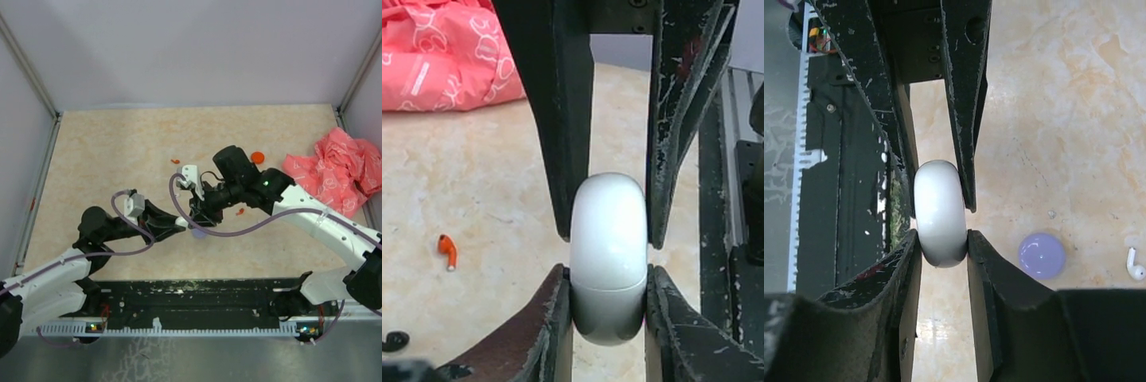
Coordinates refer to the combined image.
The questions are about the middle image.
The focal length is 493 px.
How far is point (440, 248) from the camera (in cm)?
41.3
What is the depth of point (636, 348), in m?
0.376
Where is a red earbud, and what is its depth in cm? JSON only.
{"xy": [447, 250], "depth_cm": 41.3}
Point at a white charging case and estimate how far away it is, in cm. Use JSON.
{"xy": [611, 229], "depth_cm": 12.6}
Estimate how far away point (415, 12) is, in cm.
55.3
